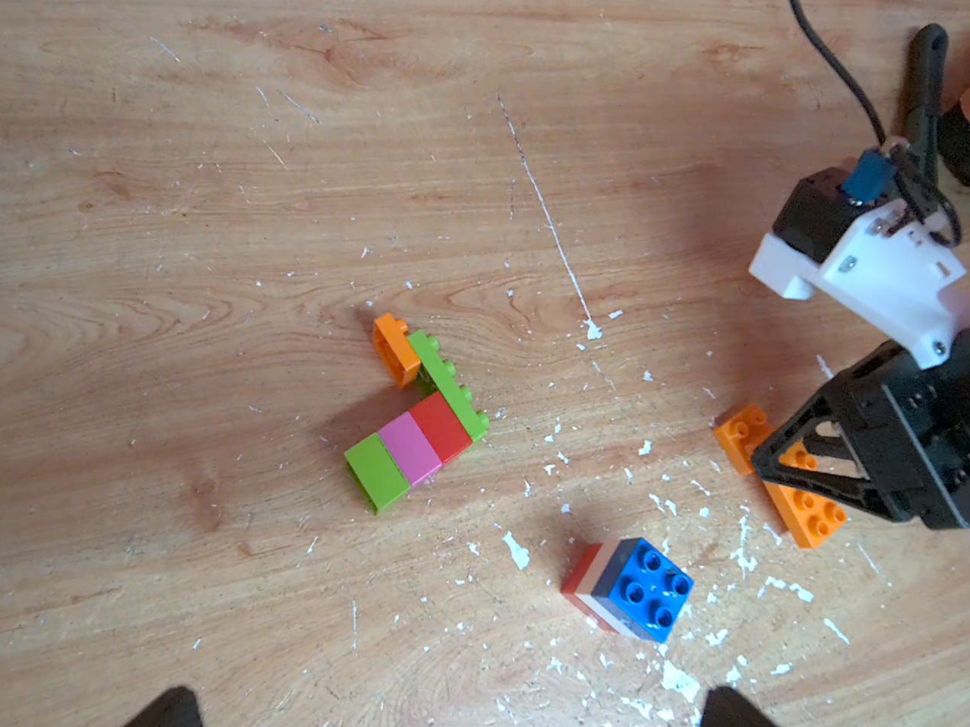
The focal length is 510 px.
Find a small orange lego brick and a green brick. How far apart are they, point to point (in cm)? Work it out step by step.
Small orange lego brick: pixel (391, 332), depth ≈ 27.0 cm
Green brick: pixel (376, 471), depth ≈ 24.9 cm
Difference across the image ≈ 6.7 cm
Depth difference = 27.0 - 24.9 = 2.1 cm
Total distance = √(difference across the image² + depth difference²) = √(6.7² + 2.1²) = 7.0 cm
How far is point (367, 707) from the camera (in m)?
0.251
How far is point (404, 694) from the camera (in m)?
0.255
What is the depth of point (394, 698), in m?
0.254
